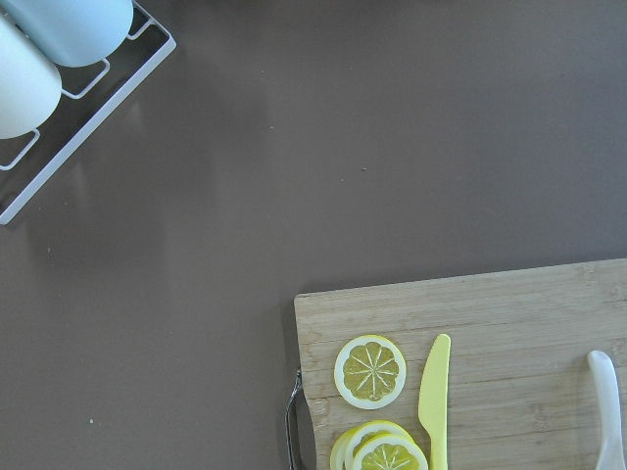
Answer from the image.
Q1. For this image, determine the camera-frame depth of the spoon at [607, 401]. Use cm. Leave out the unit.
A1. 35.2

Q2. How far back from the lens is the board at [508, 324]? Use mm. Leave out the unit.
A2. 374

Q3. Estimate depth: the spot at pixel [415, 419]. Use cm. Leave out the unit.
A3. 36.7

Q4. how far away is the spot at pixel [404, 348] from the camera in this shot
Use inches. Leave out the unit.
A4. 14.7

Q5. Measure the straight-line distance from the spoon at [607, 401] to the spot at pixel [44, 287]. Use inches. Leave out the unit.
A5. 18.7

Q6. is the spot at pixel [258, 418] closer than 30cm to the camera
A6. nope

